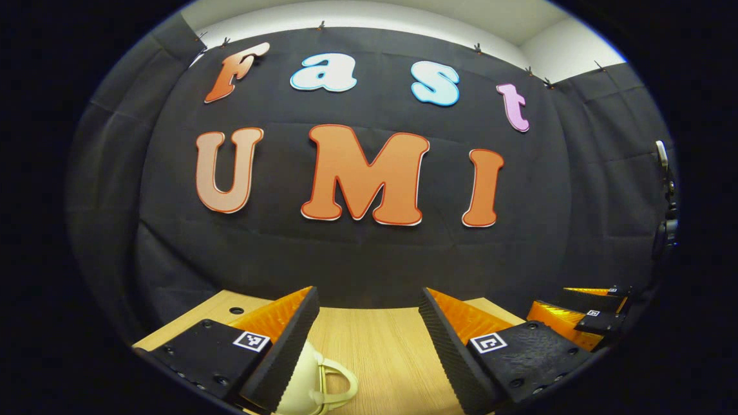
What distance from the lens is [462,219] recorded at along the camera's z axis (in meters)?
0.671

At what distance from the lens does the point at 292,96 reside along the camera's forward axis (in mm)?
565

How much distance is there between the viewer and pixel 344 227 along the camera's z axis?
64.5cm

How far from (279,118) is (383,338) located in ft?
2.781

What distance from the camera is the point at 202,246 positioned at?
0.617 metres

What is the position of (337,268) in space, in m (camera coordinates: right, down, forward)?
(-0.107, 0.234, 0.661)

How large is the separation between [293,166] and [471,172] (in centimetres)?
60.0

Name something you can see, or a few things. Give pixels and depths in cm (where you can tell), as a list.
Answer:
- black cloth wall (371, 249): 66.1 cm
- wooden tabletop (384, 359)

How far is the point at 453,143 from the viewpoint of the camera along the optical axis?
2.071 feet

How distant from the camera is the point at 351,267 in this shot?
664 mm

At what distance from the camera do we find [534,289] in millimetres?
777

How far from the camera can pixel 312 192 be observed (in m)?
0.612

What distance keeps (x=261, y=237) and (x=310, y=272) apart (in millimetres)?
219

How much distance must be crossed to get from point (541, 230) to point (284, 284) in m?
1.158

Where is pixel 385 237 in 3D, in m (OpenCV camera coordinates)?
(0.053, 0.109, 0.658)
